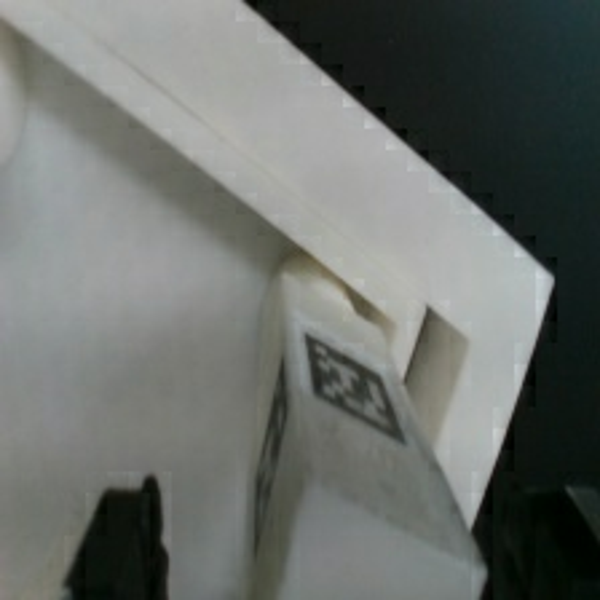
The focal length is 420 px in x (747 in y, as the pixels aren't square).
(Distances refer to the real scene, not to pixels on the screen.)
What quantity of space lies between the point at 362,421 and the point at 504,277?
0.227 feet

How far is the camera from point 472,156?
150 mm

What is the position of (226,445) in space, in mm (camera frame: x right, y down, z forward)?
(-29, 32, 159)

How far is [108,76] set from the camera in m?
0.11

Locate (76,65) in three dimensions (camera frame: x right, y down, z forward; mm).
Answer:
(-59, -33, 109)

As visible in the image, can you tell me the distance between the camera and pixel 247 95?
113 mm

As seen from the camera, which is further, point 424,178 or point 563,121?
point 563,121

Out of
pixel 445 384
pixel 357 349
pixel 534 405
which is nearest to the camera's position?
pixel 357 349

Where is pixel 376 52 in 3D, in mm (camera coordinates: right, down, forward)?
(24, -46, 142)

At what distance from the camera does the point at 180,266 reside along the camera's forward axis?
14.7 cm

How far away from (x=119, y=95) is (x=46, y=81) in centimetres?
4.2

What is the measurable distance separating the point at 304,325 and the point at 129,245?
0.07 metres

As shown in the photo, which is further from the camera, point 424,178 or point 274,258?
point 274,258

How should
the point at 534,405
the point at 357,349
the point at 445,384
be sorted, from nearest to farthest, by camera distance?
the point at 357,349 < the point at 445,384 < the point at 534,405

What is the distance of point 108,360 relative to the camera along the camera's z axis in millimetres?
150

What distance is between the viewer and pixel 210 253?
0.15 metres

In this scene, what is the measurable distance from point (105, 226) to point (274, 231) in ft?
0.19

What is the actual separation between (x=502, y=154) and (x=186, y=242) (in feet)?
0.37

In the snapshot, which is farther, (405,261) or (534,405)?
(534,405)

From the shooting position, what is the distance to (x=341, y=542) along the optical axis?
64mm

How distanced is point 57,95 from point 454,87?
13.1 cm

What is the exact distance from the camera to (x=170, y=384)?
6.05 inches

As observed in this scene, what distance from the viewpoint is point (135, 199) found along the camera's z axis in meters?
0.14
